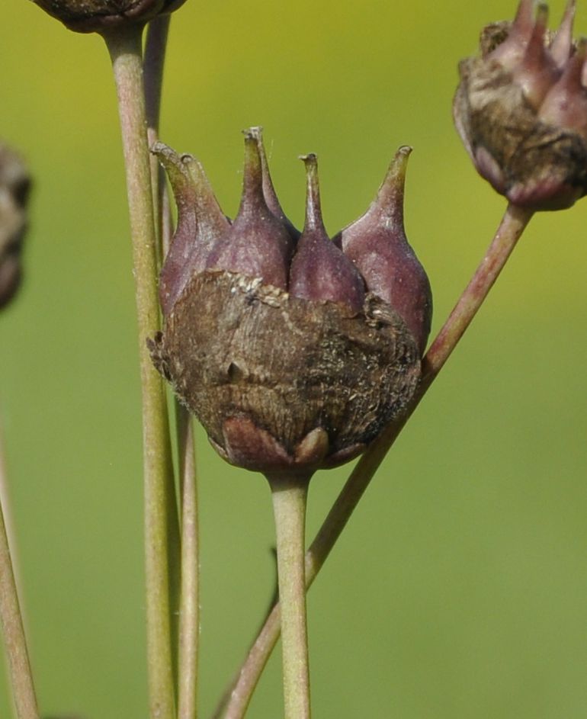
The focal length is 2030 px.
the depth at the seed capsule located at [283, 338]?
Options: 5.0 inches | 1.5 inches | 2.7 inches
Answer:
2.7 inches
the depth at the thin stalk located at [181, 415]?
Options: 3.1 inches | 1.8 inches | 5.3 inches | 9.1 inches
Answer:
3.1 inches
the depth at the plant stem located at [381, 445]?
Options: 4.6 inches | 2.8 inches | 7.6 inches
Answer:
2.8 inches
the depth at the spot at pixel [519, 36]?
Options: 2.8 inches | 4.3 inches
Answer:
2.8 inches
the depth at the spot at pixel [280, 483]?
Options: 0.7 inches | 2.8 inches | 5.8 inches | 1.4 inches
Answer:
2.8 inches
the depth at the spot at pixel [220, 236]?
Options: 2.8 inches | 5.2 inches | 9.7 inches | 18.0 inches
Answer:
2.8 inches
